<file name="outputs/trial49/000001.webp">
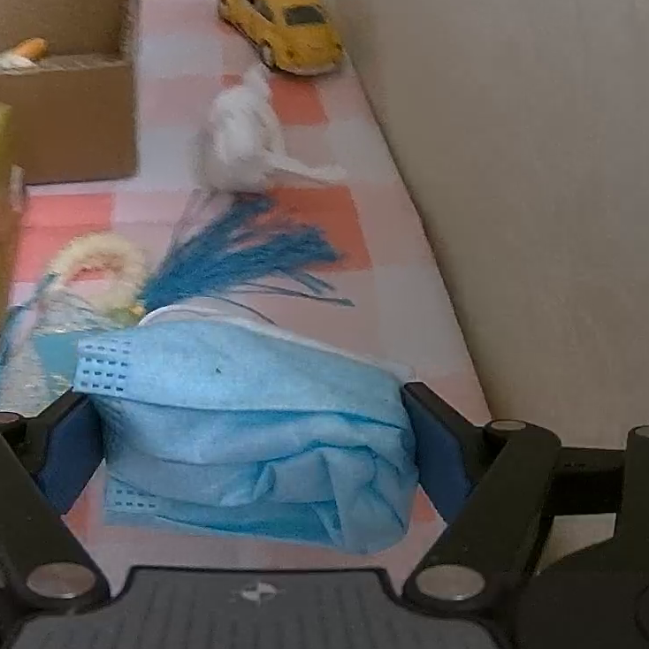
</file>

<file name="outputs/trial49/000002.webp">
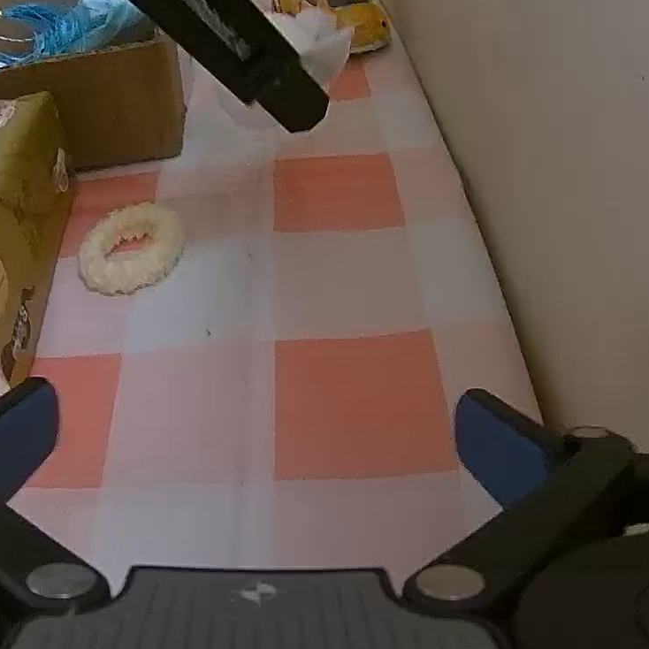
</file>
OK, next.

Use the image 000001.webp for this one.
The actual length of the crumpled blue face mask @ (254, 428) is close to sixty millimetres.
